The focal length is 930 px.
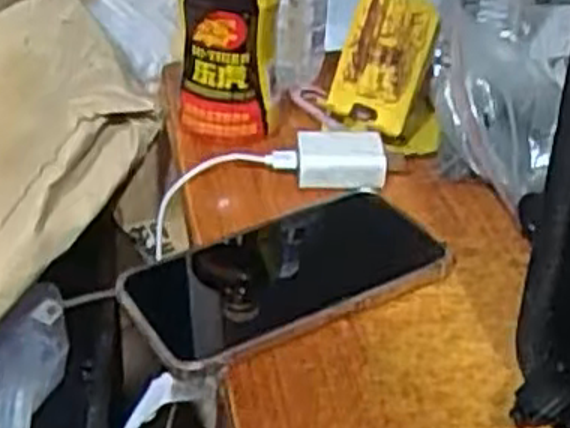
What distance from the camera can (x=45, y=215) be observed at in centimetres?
71.6

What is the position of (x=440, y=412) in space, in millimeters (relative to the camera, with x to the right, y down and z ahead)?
(70, 89, 437)

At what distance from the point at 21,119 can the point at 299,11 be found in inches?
12.03

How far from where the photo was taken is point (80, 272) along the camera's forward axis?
0.931 m

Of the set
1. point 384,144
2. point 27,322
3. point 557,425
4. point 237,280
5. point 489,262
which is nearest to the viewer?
point 557,425

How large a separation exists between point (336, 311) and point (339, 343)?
16 millimetres

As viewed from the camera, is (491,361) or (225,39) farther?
(225,39)

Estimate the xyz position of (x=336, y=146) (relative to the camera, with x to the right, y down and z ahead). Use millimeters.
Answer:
(33, -43, 588)

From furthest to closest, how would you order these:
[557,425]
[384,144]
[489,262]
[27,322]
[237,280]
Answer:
1. [27,322]
2. [237,280]
3. [384,144]
4. [489,262]
5. [557,425]

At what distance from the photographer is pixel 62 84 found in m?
0.776

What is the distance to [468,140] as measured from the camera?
57.7 cm

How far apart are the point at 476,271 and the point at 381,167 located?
9.0cm

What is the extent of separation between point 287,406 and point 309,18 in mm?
320

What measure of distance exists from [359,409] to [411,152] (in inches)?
8.98

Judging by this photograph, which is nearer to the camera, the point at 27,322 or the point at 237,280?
the point at 237,280

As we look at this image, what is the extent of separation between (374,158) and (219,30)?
0.407ft

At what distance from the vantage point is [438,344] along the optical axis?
1.547 feet

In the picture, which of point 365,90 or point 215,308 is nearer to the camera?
point 365,90

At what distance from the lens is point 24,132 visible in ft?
2.694

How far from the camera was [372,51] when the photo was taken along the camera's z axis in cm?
60.9

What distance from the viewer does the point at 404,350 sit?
466mm

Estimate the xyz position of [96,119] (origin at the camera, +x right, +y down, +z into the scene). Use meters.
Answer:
(-0.149, -0.075, 0.727)

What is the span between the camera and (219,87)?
0.594 m
